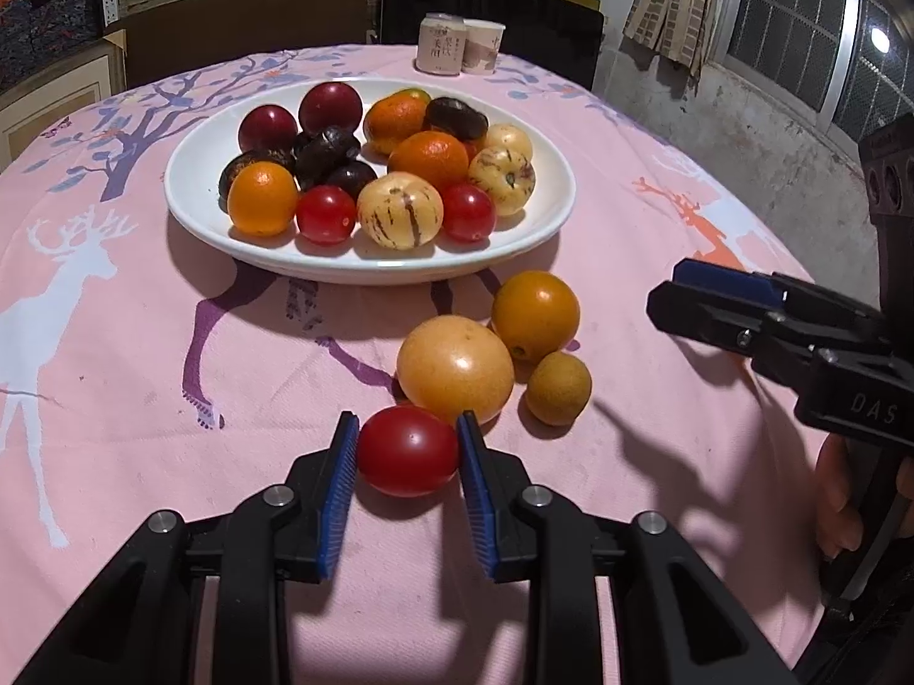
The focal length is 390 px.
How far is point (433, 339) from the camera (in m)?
0.14
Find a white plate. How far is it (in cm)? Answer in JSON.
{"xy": [204, 179], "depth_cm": 20.6}
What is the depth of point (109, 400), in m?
0.13
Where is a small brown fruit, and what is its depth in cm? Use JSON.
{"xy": [558, 388], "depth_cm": 13.0}
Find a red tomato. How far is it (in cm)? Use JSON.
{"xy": [409, 450], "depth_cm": 10.6}
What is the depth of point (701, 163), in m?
1.08
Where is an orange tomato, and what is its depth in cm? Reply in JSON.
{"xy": [536, 314], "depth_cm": 14.4}
